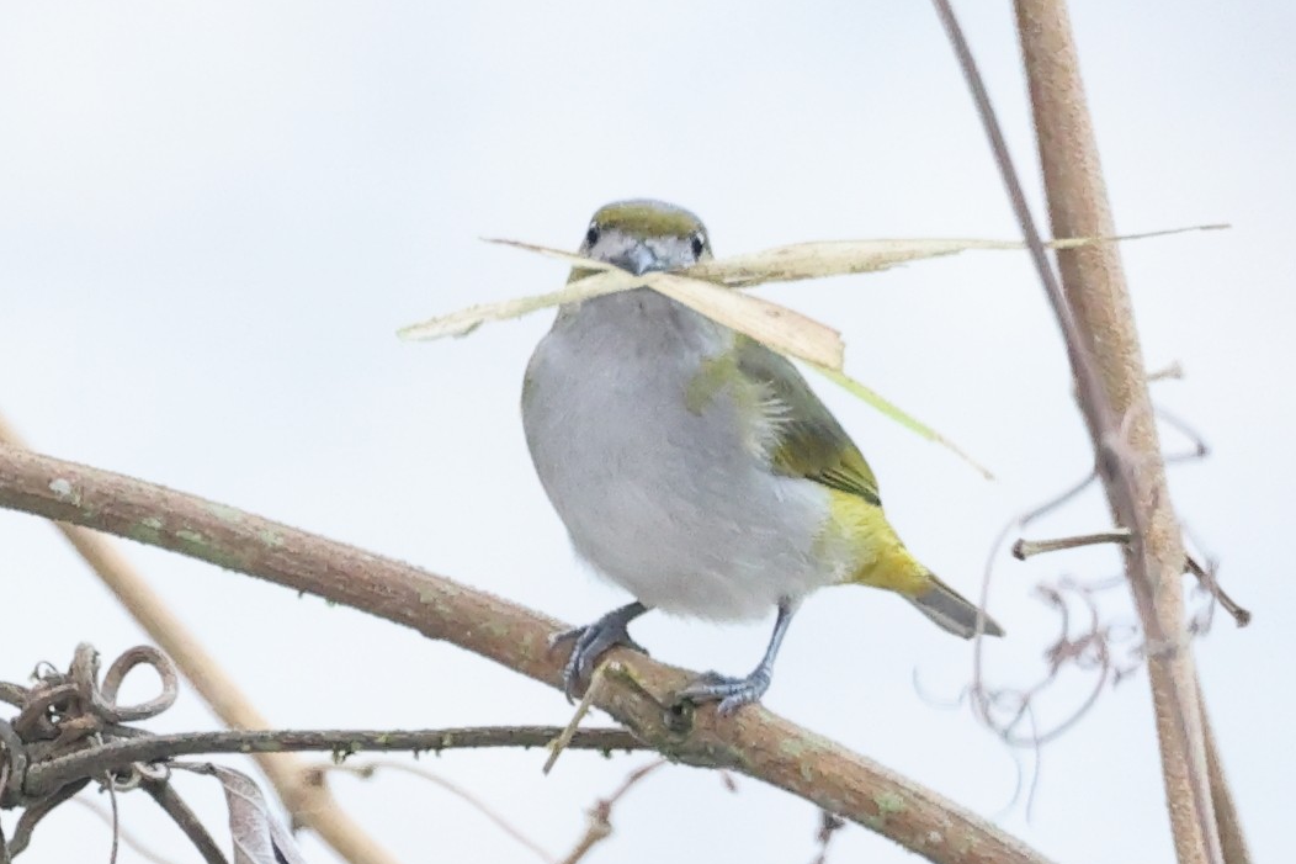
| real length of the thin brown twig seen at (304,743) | 8.7 centimeters |
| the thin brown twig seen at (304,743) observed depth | 39.7 centimeters |
